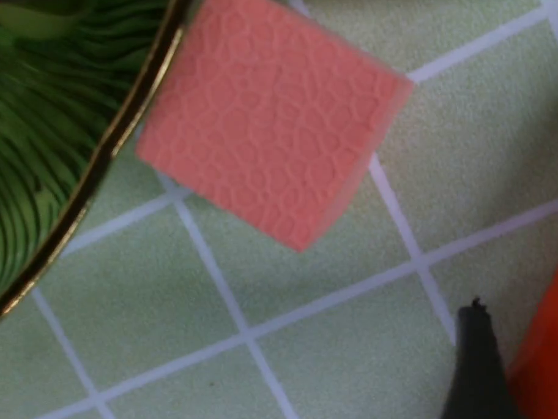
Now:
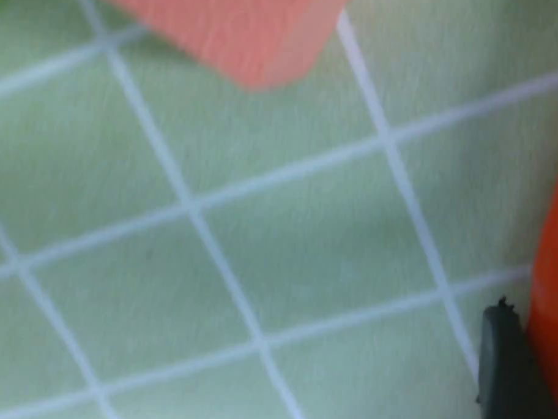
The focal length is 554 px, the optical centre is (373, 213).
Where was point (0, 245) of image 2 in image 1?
[84, 374]
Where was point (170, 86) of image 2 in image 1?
[228, 228]
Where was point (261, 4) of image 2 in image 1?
[303, 179]
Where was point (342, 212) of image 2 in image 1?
[385, 328]
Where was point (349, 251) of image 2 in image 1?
[394, 364]
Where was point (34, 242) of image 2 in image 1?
[113, 370]
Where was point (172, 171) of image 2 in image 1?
[232, 301]
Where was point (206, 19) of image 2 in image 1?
[259, 195]
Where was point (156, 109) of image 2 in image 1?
[217, 249]
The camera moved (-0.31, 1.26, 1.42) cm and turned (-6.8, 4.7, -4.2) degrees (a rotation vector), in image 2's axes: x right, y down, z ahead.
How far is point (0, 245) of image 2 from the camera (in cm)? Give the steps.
In image 1: (84, 374)
Lens distortion: small
With the camera's turn undone = (84, 374) rotated by (6.8, -4.7, 4.2) degrees = (23, 287)
Disparity in y = 287 - 245 = 42 px
Pixels from centre = 287 - 213 = 74 px
Depth = (focal length * move down - pixels from centre * move ahead) / disparity = (554 * 1.26 - 74 * 1.42) / 42 = (698.04 - 105.08) / 42 = 592.96 / 42 = 14.1 cm
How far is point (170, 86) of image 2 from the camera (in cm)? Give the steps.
In image 1: (228, 228)
Lens distortion: small
With the camera's turn undone = (228, 228) rotated by (6.8, -4.7, 4.2) degrees = (179, 149)
Disparity in y = 149 - 86 = 63 px
Pixels from centre = 149 - 213 = -64 px
Depth = (focal length * move down - pixels from centre * move ahead) / disparity = (554 * 1.26 - (-64) * 1.42) / 63 = (698.04 - (-90.88)) / 63 = 788.92 / 63 = 12.5 cm
